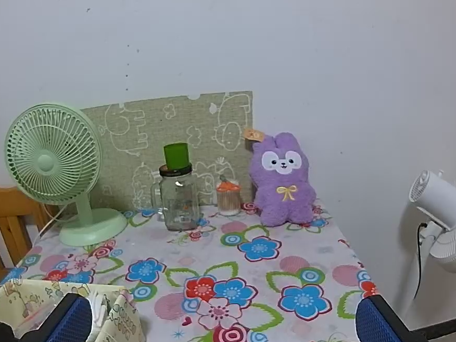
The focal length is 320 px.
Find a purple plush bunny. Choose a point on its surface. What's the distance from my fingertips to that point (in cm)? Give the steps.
Where the fingertips would meet: pixel (225, 294), depth ≈ 12.9 cm
Purple plush bunny: pixel (278, 169), depth ≈ 69.7 cm
Forward = object depth − fingertip depth = 69.7 − 12.9 = 56.8 cm
Right of the fingertips ≈ 12.2 cm
Down from the fingertips ≈ -11.5 cm
Straight-line distance = √(forward² + right² + down²) = √(56.8² + 12.2² + (-11.5)²) = 59.2 cm
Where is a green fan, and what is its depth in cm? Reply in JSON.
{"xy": [53, 151], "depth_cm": 54.9}
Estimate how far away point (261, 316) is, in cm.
44.2
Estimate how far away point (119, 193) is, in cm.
83.2
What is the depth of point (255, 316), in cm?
44.3
